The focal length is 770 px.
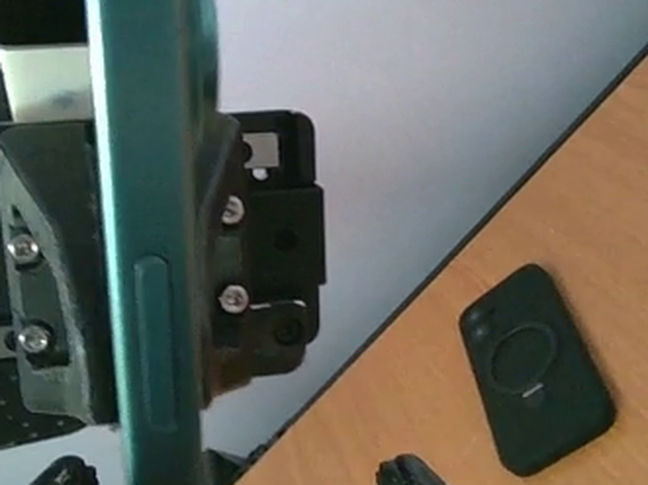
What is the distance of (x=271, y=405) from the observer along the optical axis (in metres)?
0.78

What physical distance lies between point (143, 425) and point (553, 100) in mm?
701

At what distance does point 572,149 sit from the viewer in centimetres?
63.4

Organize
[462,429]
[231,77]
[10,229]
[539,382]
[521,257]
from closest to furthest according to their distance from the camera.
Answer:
[10,229], [539,382], [462,429], [521,257], [231,77]

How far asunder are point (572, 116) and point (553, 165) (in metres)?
0.12

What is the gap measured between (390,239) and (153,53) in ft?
2.24

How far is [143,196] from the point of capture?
6.7 centimetres

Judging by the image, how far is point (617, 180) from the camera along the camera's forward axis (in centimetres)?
57.5

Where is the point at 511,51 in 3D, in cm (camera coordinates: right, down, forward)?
(16.3, -16.8, 69.5)

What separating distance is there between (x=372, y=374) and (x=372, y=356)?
0.76 inches

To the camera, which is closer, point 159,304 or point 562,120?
point 159,304

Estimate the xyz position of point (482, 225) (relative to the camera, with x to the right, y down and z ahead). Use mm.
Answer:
(131, -14, 667)

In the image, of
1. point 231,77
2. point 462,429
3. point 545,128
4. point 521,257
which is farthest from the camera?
point 545,128

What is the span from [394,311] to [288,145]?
0.51 metres

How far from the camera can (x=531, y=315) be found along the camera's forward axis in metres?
0.54

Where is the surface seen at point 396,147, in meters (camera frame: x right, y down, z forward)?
(0.064, -0.086, 0.705)

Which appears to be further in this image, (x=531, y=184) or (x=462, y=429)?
(x=531, y=184)

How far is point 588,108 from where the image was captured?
66.0 centimetres

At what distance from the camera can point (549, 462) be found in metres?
0.47

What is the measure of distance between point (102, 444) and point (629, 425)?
1.683 feet

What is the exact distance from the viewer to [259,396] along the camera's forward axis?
776 millimetres

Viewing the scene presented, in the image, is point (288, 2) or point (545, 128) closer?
point (288, 2)

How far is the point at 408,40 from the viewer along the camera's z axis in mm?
668
